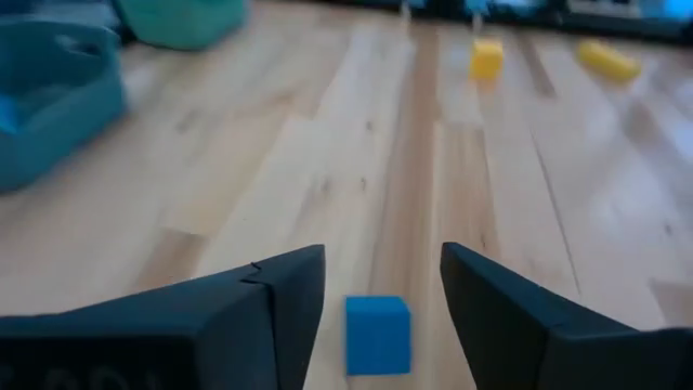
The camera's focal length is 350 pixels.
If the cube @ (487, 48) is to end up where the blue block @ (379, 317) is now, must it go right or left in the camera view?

left

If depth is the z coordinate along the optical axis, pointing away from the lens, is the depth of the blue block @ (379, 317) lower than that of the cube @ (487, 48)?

yes

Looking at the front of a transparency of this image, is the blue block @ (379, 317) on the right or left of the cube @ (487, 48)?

left

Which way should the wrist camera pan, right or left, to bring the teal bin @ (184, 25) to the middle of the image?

left

